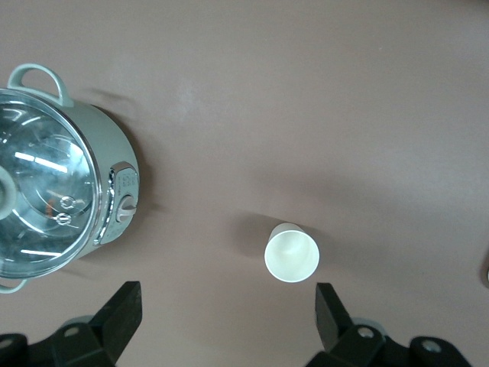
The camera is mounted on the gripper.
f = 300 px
Measured along the approach axis, the fingertips are short of the grey-green lidded cooking pot at [62, 175] by 28.2 centimeters.
In the photo, the grey-green lidded cooking pot at [62, 175] is found to the left of the gripper.
The vertical component of the grey-green lidded cooking pot at [62, 175]'s offset from the gripper axis, in the wrist image, is 5.5 centimeters up.
